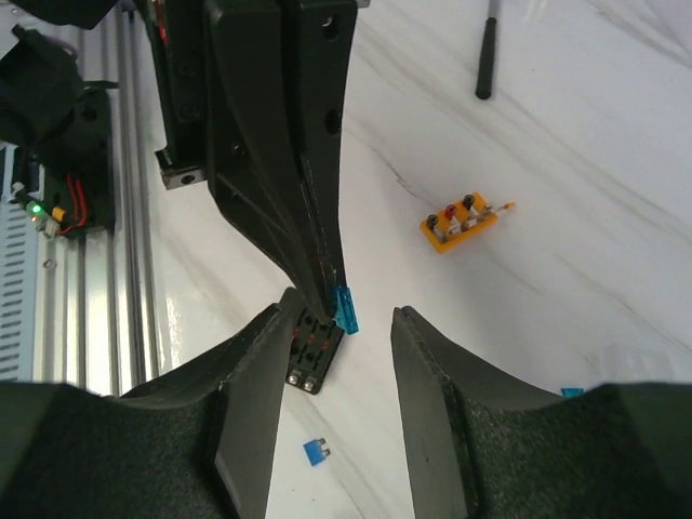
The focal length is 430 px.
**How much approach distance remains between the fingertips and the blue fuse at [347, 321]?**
0.011 metres.

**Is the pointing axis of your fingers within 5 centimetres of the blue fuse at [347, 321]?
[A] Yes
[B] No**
[A]

